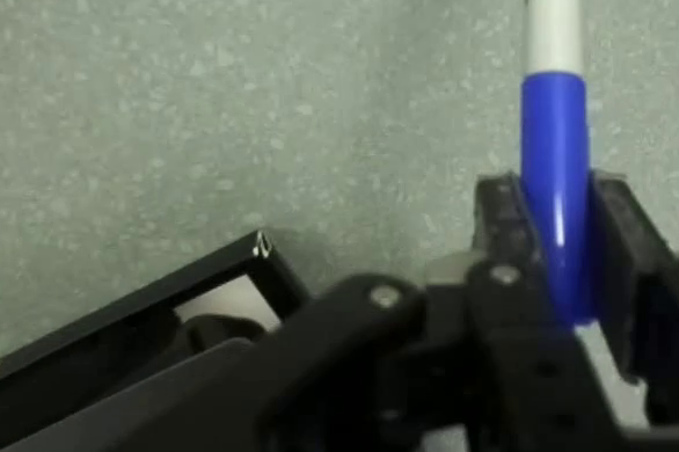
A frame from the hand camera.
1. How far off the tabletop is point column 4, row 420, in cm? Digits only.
3
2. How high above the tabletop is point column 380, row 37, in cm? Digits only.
0
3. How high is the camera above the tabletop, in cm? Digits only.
25
